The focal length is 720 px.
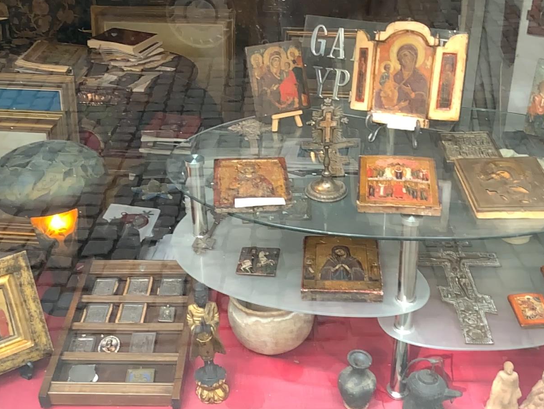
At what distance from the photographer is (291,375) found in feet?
4.73

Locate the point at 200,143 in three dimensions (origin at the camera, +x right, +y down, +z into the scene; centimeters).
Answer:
(-14, -12, 138)

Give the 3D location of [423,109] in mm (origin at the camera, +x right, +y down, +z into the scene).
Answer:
(223, -139, 1057)

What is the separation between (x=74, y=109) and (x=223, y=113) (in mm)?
215

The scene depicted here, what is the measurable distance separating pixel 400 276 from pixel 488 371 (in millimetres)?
260

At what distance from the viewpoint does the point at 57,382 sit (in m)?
1.42

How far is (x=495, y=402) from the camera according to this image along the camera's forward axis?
1354 millimetres

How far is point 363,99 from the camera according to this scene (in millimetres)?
1011

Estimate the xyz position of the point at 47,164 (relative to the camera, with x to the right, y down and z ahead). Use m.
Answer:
(-0.45, -0.08, 1.45)

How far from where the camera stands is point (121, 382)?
141 cm

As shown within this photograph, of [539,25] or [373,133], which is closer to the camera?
[539,25]

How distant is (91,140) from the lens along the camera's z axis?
106cm

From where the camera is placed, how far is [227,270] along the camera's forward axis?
1.43 metres

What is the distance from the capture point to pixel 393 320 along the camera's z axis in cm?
133

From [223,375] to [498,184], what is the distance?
641mm

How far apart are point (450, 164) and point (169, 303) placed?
0.72 metres

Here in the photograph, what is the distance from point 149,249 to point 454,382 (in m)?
0.65

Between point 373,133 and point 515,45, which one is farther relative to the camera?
point 373,133

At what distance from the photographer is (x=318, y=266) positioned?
138cm

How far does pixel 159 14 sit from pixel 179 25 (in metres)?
0.03
